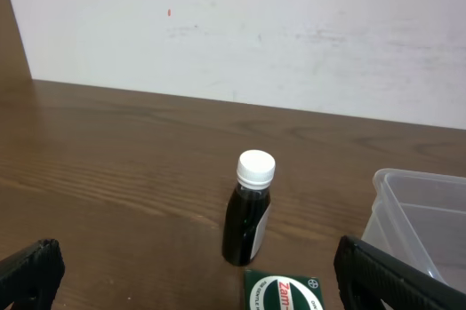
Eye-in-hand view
<question>How far does the camera sit from the container at x=442, y=216? Write numbers in words.</question>
<answer>Eleven inches.</answer>
<question>how far away is the dark bottle from the camera in this shot
Write numbers in words.</question>
<answer>Nine inches.</answer>
<question>Would a ruler show the dark bottle as wider than 0.62 inches? Answer yes or no.</question>
<answer>Yes.</answer>
